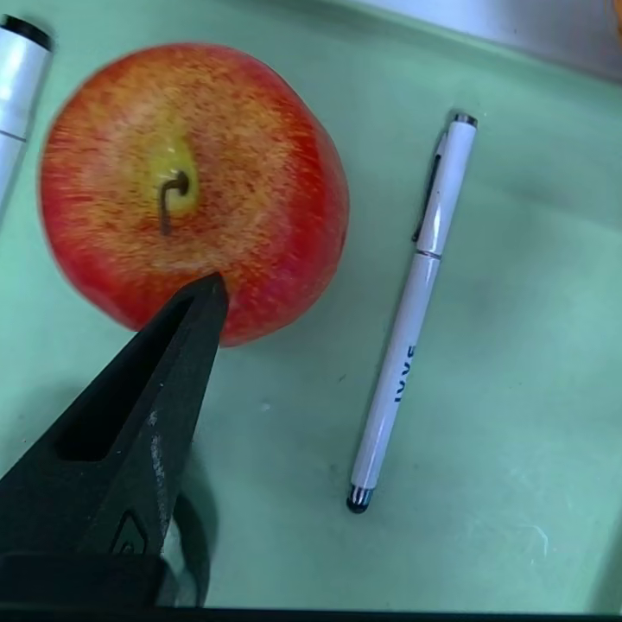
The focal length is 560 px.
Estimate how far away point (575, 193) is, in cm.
20.3
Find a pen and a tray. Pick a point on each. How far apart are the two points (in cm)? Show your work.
Pen: at (456, 141), depth: about 19.5 cm
Tray: at (541, 434), depth: about 20.5 cm
Offset in the image plane: about 10.9 cm
Depth offset = 20.5 - 19.5 = 1.0 cm
Total distance = sqrt(offset in the image plane^2 + depth offset^2) = sqrt(10.9^2 + 1.0^2) = 10.9 cm
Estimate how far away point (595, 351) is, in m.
0.204
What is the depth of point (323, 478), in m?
0.207
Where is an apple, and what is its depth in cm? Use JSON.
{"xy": [195, 182], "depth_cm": 13.4}
